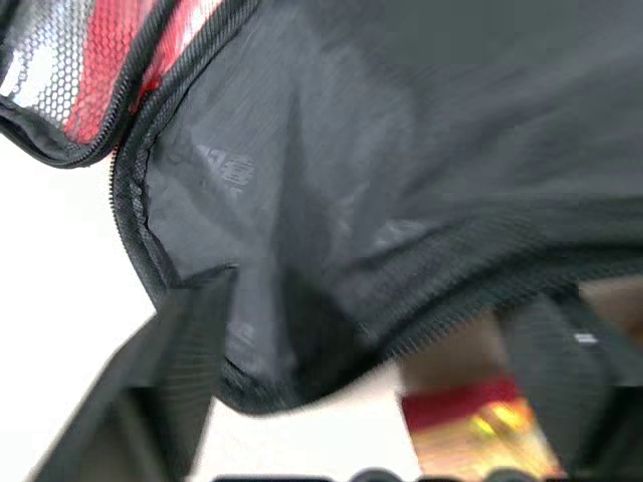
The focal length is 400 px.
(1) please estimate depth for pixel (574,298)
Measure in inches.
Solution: 3 in
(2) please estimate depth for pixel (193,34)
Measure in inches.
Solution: 6 in
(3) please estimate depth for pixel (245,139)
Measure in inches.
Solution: 6 in
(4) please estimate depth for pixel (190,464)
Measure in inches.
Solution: 3 in
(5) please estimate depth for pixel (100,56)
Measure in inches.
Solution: 7 in
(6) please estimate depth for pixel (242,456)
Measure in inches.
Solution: 6 in
